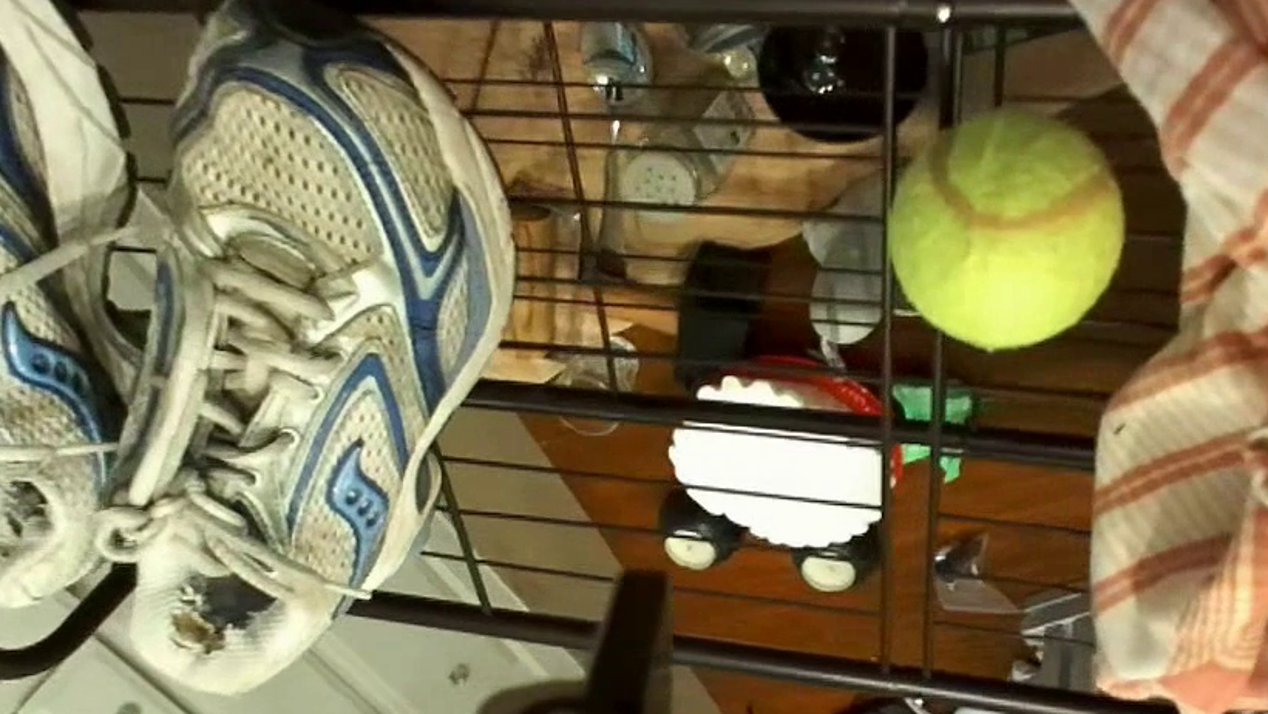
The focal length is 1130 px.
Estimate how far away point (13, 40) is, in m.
0.342
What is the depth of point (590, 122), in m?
0.676
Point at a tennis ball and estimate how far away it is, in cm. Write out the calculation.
Location: (1004, 224)
Edges: (900, 283), (1113, 177)
Size in the image = sqrt((1113 - 900)^2 + (283 - 177)^2) = 238 px
Physical size ≈ 6.1 cm
Distance = focal length * physical size / size in the image = 1130 * 6.1 / 238 = 29.0 cm
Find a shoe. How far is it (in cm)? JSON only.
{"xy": [339, 252], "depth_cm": 33.6}
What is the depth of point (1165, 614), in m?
0.347
